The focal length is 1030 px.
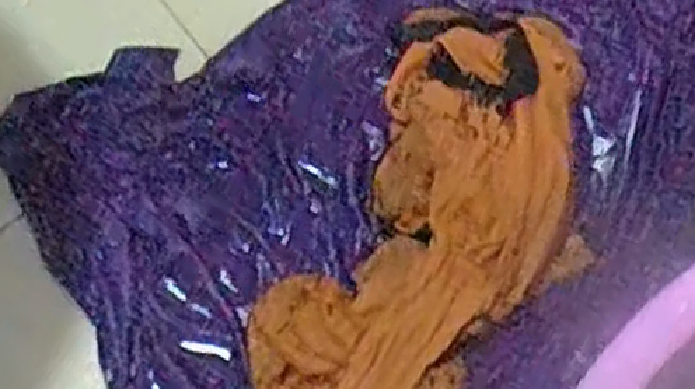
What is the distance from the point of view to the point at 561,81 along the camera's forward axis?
0.611 meters

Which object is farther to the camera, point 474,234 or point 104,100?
point 104,100

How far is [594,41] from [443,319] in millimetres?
212

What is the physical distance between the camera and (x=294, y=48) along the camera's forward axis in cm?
64.2

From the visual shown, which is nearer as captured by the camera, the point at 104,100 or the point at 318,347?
the point at 318,347

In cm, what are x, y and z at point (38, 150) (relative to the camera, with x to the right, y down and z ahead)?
(-18.7, -2.7, 62.9)

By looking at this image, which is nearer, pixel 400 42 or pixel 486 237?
pixel 486 237

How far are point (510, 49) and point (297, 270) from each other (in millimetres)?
181

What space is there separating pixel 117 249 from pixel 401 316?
175 millimetres

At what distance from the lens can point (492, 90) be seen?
582 millimetres

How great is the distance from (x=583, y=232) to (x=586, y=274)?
2.5 cm

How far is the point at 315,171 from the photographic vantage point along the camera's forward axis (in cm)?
62.6

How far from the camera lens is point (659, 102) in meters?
0.634

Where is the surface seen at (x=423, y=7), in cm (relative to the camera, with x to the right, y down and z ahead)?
(4.7, -11.4, 63.1)

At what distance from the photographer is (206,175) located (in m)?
0.624

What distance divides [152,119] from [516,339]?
25.6 cm

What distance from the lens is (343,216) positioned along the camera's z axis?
0.619m

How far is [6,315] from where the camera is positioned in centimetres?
90.9

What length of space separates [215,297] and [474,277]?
6.08 inches

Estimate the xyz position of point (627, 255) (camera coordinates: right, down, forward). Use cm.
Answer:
(16.5, 3.6, 60.4)

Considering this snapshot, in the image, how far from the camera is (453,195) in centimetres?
57.2
